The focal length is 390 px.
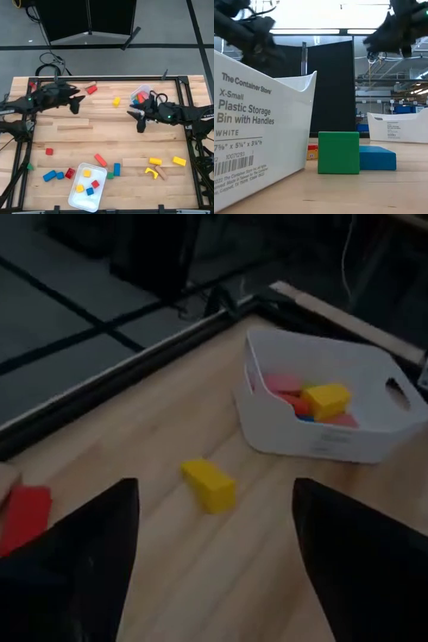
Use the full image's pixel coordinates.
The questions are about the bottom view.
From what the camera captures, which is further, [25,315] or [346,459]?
[25,315]

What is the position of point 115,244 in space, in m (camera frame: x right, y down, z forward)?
(-0.644, -1.207, 2.487)

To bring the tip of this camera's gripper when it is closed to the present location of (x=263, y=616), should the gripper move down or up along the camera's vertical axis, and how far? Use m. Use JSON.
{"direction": "down", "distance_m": 0.129}

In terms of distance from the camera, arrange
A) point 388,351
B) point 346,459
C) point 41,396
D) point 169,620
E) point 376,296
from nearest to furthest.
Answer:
1. point 169,620
2. point 346,459
3. point 388,351
4. point 41,396
5. point 376,296

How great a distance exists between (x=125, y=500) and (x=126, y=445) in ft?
1.027

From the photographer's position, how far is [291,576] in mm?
337

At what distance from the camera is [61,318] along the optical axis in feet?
6.753

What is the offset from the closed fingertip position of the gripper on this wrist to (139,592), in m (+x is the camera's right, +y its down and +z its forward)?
(-0.059, 0.107, 0.181)

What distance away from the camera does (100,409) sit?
16.57 inches

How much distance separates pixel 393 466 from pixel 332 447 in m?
0.099

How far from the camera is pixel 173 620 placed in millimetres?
284

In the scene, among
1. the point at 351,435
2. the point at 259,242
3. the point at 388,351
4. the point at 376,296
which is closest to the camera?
the point at 351,435

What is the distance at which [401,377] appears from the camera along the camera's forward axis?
1.584ft

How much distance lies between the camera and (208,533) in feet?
1.132

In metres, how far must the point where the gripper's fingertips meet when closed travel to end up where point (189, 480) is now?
0.271

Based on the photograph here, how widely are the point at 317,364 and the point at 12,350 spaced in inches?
66.59

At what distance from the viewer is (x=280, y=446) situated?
0.429 metres

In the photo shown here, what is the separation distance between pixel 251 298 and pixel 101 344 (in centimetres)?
146.1

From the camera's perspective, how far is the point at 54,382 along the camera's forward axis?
5.500 feet

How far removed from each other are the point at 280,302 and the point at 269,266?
9.045 feet

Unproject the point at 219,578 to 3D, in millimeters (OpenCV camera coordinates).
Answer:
(4, 124, 317)

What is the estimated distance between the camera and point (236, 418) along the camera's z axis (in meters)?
0.470

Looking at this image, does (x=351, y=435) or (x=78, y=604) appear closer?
(x=78, y=604)

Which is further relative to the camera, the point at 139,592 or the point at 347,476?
the point at 347,476

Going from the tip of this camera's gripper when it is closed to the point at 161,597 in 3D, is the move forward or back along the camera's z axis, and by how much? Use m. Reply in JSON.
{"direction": "forward", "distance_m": 0.183}

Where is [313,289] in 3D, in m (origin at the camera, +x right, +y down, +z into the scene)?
(0.750, -1.052, 2.994)

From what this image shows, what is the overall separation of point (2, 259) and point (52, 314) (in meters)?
0.701
